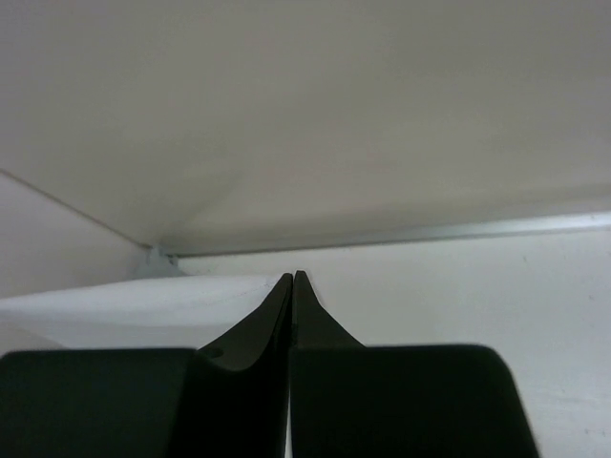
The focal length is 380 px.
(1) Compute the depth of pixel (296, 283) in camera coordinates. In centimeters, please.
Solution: 13.2
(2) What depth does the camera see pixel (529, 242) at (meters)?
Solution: 0.489
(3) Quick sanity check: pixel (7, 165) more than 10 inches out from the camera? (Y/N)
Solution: Y
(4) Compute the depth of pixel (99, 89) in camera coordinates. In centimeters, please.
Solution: 42.9
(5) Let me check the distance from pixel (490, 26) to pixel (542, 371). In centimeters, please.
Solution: 36.5
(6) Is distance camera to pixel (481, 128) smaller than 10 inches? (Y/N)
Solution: N
